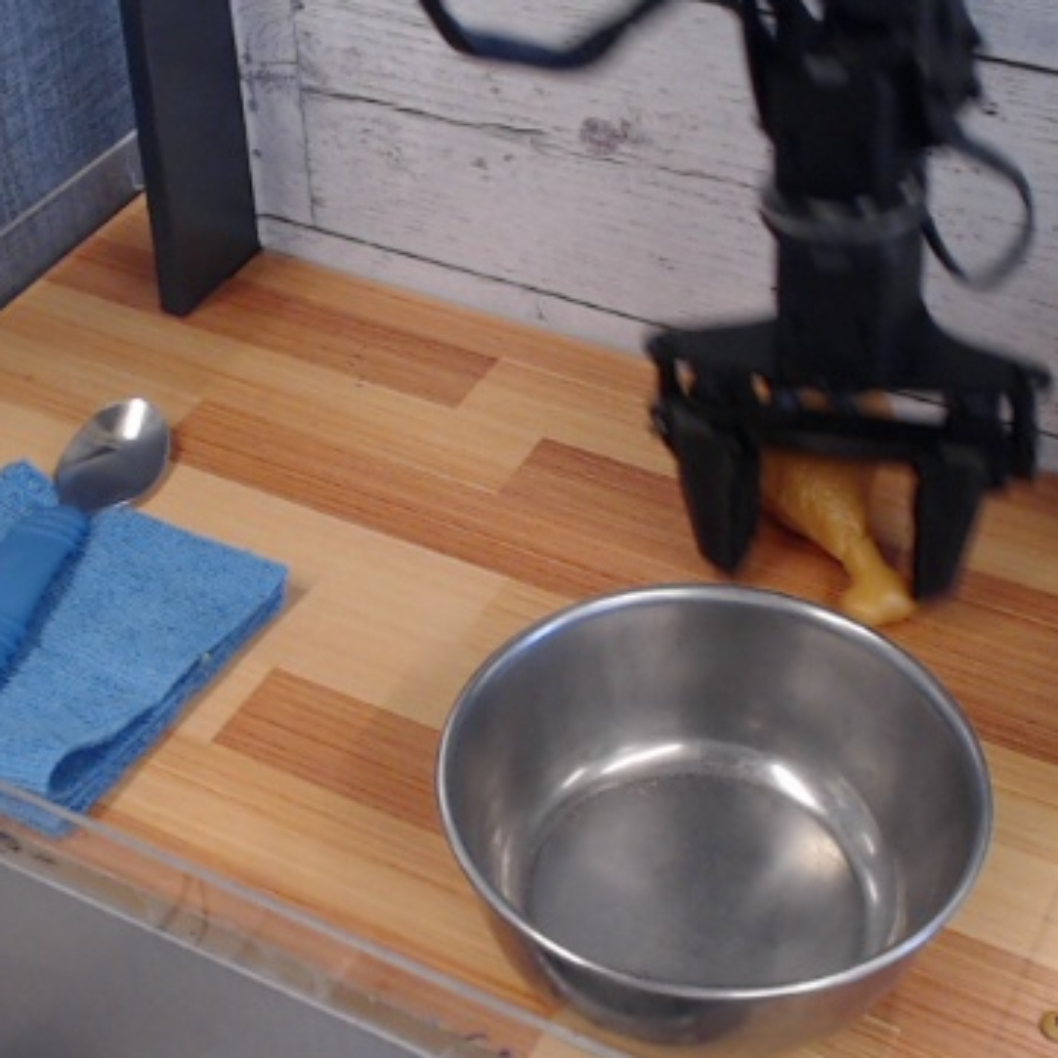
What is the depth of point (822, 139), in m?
0.405
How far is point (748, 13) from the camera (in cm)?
39.6
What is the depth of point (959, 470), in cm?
44.4
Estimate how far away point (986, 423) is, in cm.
44.3
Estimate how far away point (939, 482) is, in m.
0.448
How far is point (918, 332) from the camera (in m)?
0.458
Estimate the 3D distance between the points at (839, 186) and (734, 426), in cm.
7.6
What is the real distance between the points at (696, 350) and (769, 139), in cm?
5.9
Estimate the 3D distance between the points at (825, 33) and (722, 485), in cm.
11.7
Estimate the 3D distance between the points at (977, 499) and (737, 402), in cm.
6.9
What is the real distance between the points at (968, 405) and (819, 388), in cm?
3.9
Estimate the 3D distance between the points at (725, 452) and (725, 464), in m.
0.004
